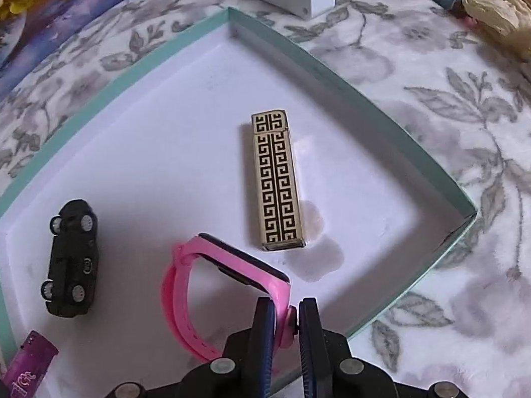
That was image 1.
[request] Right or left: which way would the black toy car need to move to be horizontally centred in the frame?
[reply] Right
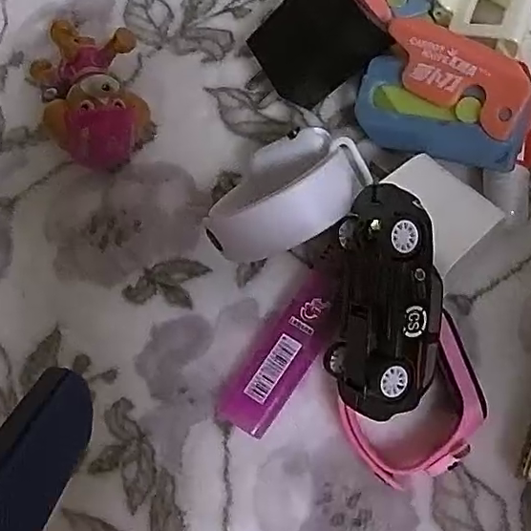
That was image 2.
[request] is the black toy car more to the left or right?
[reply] Right
